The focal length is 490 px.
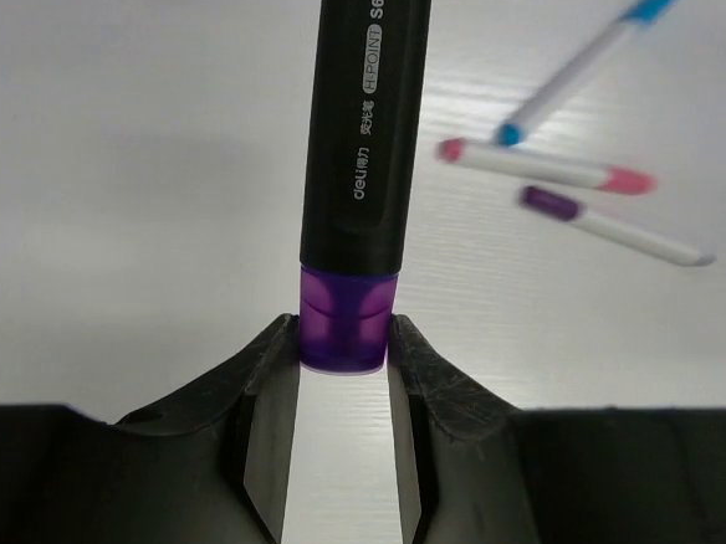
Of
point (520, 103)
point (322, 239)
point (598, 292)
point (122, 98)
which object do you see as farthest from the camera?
point (598, 292)

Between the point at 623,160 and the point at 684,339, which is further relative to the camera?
the point at 684,339

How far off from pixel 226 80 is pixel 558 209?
0.584 ft

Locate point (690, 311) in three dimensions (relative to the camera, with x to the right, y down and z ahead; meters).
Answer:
(0.197, 0.024, 0.290)

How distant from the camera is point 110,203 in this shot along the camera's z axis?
0.724 feet

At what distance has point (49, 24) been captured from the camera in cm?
20.5

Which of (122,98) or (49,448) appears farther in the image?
(122,98)

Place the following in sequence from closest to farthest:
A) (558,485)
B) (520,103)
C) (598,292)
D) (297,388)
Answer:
(558,485), (297,388), (520,103), (598,292)

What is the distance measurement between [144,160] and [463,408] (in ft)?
0.647

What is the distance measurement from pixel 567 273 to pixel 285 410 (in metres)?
0.232

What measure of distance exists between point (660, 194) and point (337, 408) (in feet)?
0.797

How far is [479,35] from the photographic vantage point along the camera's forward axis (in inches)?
9.49

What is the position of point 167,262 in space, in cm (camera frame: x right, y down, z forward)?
(-9.2, -0.4, 22.9)

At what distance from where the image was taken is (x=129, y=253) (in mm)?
225

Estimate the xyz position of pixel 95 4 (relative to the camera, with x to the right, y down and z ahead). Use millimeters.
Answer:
(-116, -116, 207)

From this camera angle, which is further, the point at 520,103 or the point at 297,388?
the point at 520,103

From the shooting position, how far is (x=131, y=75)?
214 mm

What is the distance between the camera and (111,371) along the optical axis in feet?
0.760

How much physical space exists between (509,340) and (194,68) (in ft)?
0.691

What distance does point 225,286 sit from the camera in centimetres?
23.6

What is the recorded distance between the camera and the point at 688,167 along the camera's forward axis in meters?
0.275

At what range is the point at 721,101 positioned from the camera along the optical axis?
272mm

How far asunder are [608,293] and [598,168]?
0.072 metres
